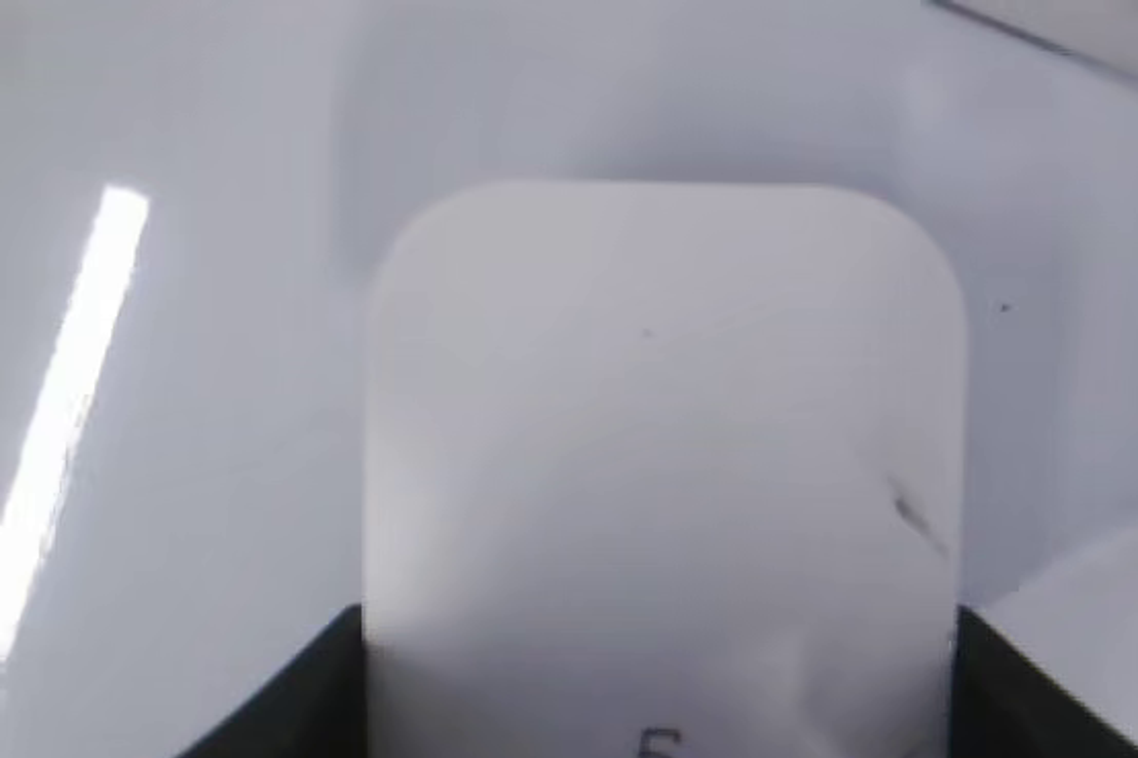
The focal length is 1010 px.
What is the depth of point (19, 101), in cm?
13.9
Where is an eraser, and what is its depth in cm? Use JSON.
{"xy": [660, 512], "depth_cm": 10.3}
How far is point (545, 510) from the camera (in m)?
0.103
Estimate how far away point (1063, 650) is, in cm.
14.9
